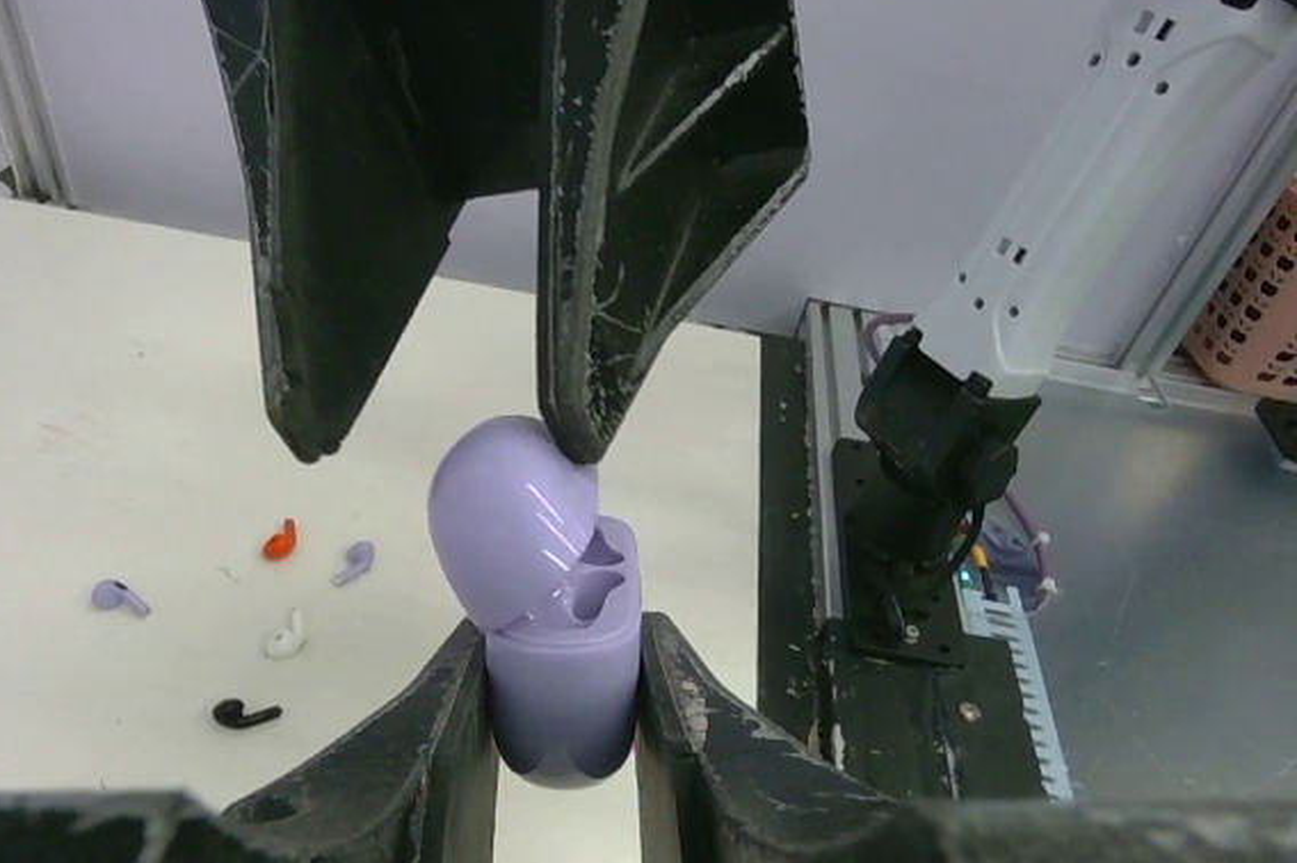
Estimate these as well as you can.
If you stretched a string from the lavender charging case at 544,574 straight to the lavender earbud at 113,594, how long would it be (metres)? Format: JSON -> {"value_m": 0.449}
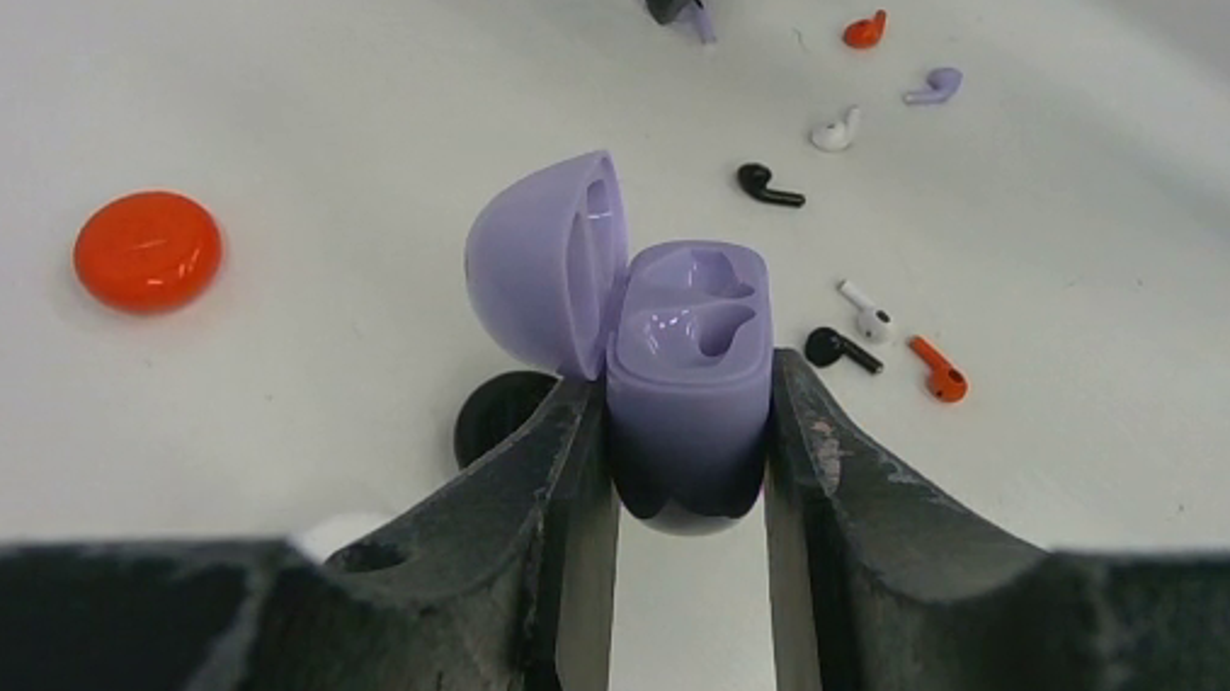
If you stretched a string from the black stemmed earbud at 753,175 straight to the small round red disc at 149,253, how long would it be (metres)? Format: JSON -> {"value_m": 0.240}
